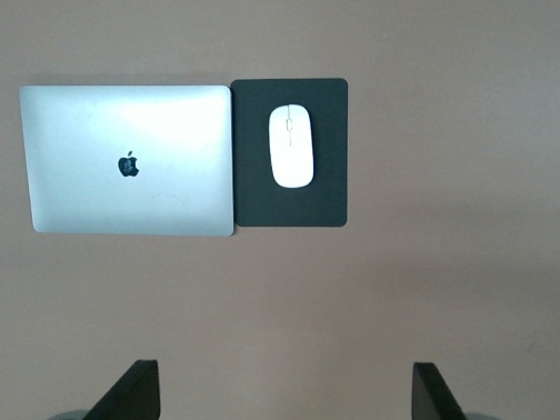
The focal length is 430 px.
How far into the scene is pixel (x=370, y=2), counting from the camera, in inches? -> 22.6
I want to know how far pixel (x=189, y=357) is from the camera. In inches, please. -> 26.5
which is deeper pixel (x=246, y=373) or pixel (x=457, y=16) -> pixel (x=246, y=373)
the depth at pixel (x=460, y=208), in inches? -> 23.5
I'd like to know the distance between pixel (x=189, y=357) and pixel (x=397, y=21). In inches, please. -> 22.7
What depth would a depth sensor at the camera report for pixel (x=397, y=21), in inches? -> 22.5
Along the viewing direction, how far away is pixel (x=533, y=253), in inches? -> 23.4
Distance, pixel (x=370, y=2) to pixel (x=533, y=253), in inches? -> 16.6
